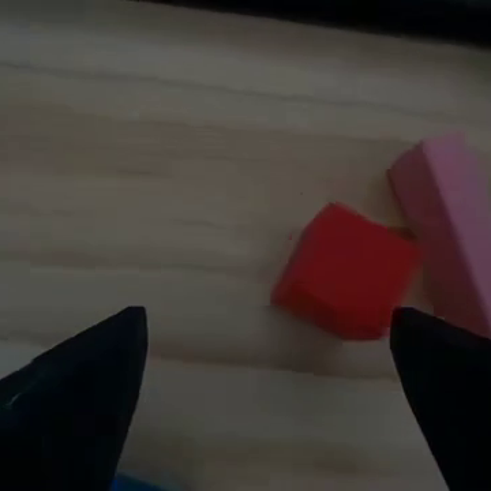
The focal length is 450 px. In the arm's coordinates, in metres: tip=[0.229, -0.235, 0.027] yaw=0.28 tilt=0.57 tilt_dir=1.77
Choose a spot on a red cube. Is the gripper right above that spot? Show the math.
Red cube: pixel (348, 270)
Going straight down, the gripper lands at: (255, 328)
Offset right in the picture ~ 0.024 m
Offset up in the picture ~ 0.015 m
Picture right, in the arm's axes = (cos(yaw), sin(yaw)) = (cos(0.28), sin(0.28)) = (0.961, 0.276)
Picture up, in the arm's axes = (-sin(yaw), cos(yaw)) = (-0.276, 0.961)
Move = offset right * picture right + offset up * picture up = 0.024 * (0.961, 0.276) + 0.015 * (-0.276, 0.961) = (0.019, 0.021) m
Target = tip + move = (0.229, -0.235) + (0.019, 0.021) = (0.248, -0.214) m
Distance to move = sqrt(0.019**2 + 0.021**2) = 0.028 m
Lined up (within 0.02 m)? 0.028 >= 0.02, so no
